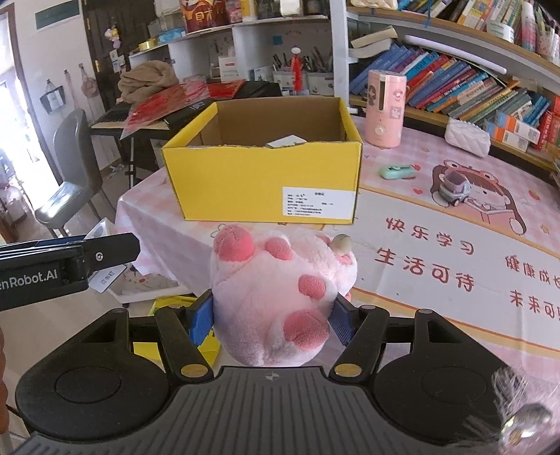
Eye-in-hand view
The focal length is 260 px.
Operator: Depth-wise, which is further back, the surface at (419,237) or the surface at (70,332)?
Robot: surface at (70,332)
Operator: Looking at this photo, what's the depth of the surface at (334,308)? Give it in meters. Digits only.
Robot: 0.114
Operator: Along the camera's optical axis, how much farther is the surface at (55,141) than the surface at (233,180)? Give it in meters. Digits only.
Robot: 0.827
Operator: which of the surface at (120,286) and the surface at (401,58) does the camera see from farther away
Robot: surface at (120,286)
